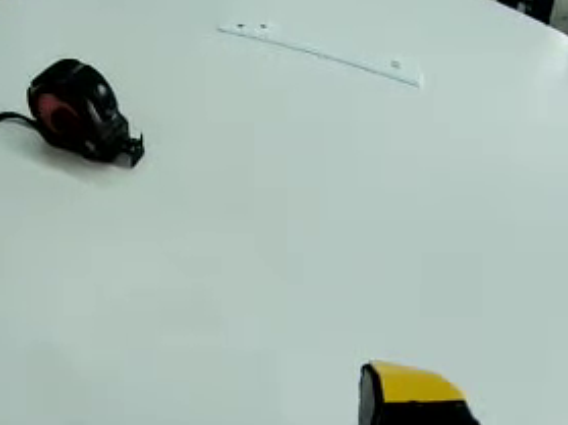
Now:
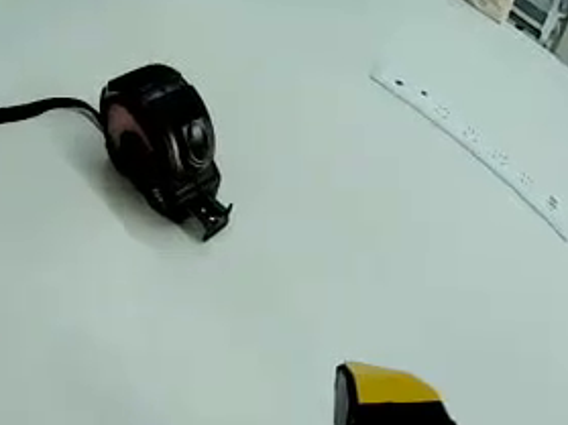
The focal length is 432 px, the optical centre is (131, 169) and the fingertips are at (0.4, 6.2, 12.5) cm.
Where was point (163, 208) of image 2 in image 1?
[97, 154]
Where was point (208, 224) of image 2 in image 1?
[132, 154]
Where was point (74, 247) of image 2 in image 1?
[36, 210]
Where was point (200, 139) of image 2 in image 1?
[106, 96]
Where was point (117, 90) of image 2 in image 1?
[40, 84]
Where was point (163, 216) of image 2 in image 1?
[98, 161]
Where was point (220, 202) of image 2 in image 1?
[133, 137]
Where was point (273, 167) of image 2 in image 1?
[164, 110]
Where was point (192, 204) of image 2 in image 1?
[116, 143]
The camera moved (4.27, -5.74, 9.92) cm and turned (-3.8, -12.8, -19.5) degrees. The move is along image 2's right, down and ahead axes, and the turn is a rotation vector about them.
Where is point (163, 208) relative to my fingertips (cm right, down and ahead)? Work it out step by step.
Same point in image 1: (97, 154)
Lens distortion: small
Without the rotation = (97, 154) rotated by (3.8, 12.8, 19.5) degrees = (204, 131)
Parallax in y = 131 − 208 = -77 px
Pixels from centre = 131 − 169 = -38 px
Depth = (focal length × move down − pixels from centre × move ahead) / parallax = (432 × (-5.74) − (-38) × 9.92) / (-77) = (-2479.68 − (-376.96)) / (-77) = -2102.72 / (-77) = 27.3 cm
Right of the camera = (x − centre x) × depth / focal length = (163 − 131) × 27.3 / 432 = 2.0 cm
Down from the camera = (y − centre y) × depth / focal length = (208 − 169) × 27.3 / 432 = 2.5 cm
From the fingertips = (right, down, depth) − fingertips = (2.0, 2.5, 27.3) − (0.4, 6.2, 12.5) = (1.6, -3.7, 14.8) cm
Between the fingers? no
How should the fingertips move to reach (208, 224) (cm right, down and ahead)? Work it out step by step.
Same point in image 1: (132, 154)
Lens distortion: small
Without the rotation = (132, 154) rotated by (3.8, 12.8, 19.5) degrees = (239, 143)
Parallax in y = 143 − 224 = -81 px
Pixels from centre = 143 − 169 = -26 px
Depth = (focal length × move down − pixels from centre × move ahead) / parallax = (432 × (-5.74) − (-26) × 9.92) / (-81) = (-2479.68 − (-257.92)) / (-81) = -2221.76 / (-81) = 27.4 cm
Right of the camera = (x − centre x) × depth / focal length = (208 − 131) × 27.4 / 432 = 4.9 cm
Down from the camera = (y − centre y) × depth / focal length = (224 − 169) × 27.4 / 432 = 3.5 cm
From the fingertips = (right, down, depth) − fingertips = (4.9, 3.5, 27.4) − (0.4, 6.2, 12.5) = (4.5, -2.7, 14.9) cm
Between the fingers? no
